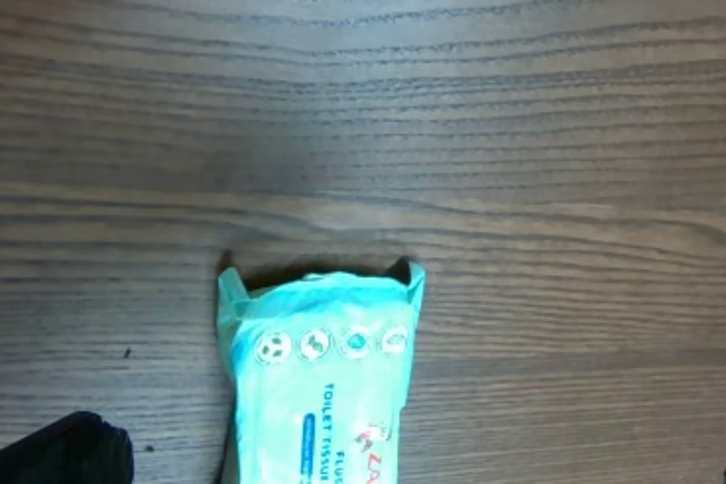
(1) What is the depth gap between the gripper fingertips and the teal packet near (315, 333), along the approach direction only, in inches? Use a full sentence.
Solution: Looking down the gripper's axis, the fingertips are behind the teal packet near (315, 333) by 4.7 inches.
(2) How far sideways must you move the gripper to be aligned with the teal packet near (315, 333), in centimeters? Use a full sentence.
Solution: The left/right displacement of the teal packet near (315, 333) relative to the tool tip is 3.8 centimeters to the left.
